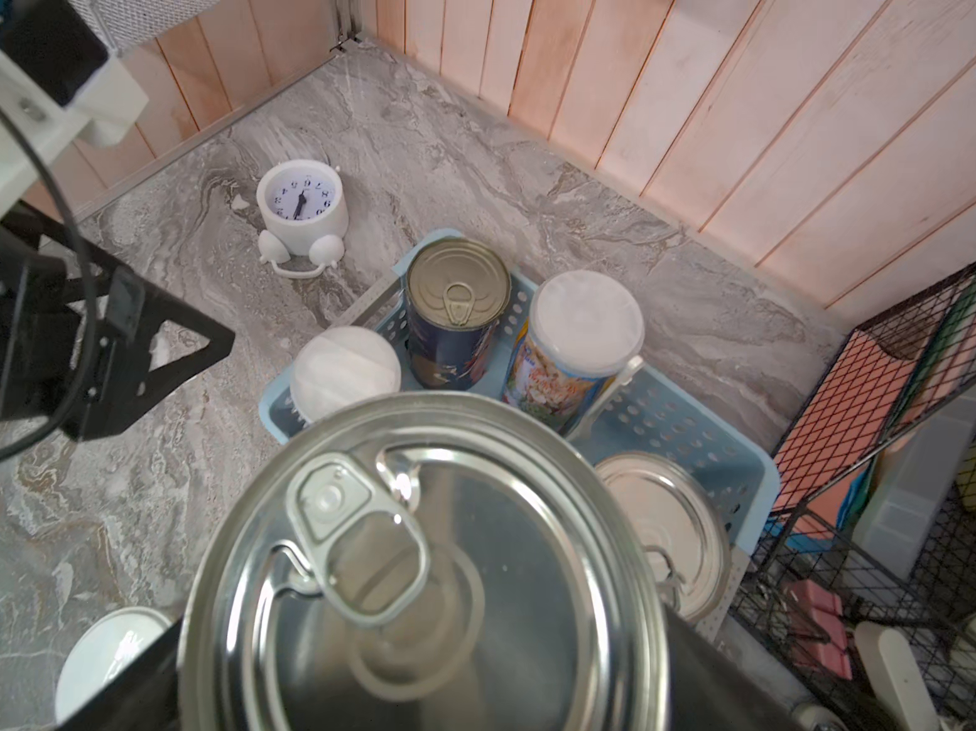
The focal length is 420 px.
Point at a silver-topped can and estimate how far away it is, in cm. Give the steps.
Position in the image: (457, 278)
Endpoints: (404, 299), (494, 328)
Apparent size = sqrt((494 - 404)**2 + (328 - 299)**2) = 95 px
Physical size ~ 6.6 cm
Depth = focal length * physical size / apparent size = 420 * 6.6 / 95 = 29.2 cm
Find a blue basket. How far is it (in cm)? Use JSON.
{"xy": [654, 419], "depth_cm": 33.8}
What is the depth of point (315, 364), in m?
0.259
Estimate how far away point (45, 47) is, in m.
0.157
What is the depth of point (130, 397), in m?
0.187
